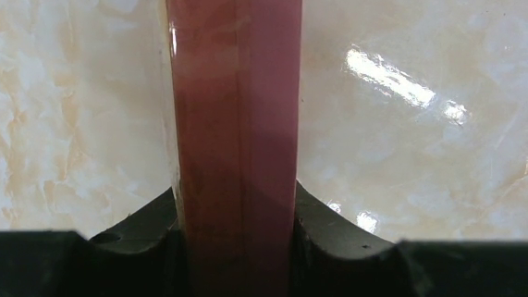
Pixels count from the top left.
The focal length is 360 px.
Relative to the jaws, the side-to-side position of the express box seen at (234, 87) is 0.1 cm to the left.
